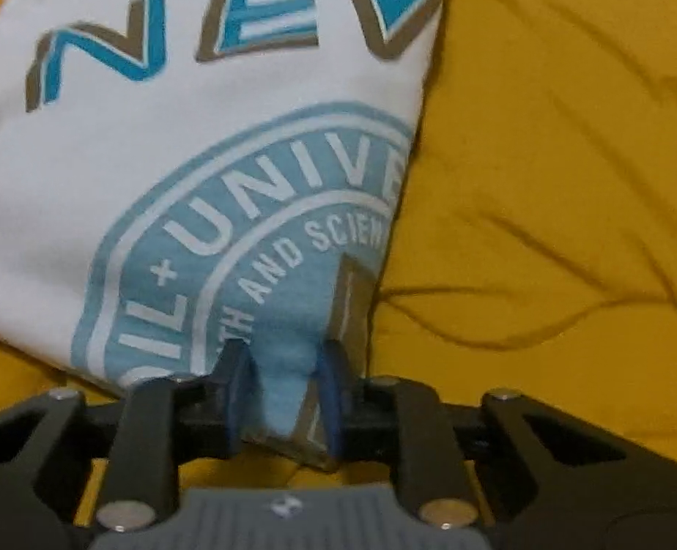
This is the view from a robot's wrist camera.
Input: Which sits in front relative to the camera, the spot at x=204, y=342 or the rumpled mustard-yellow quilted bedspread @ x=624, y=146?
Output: I'd say the spot at x=204, y=342.
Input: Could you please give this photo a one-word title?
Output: Gripping
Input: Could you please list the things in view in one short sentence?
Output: A black gripper, a white printed cloth item and a yellow fabric covering are in view.
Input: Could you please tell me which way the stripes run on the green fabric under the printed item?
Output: The fabric is plain yellow, not striped green.
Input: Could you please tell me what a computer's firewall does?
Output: It filters network traffic.
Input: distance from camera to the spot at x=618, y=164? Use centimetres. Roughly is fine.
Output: About 17 cm from the camera.
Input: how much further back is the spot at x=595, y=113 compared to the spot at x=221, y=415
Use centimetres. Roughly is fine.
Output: It's 9 cm farther away.
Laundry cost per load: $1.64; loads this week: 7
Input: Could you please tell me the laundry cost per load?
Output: $1.64 per load
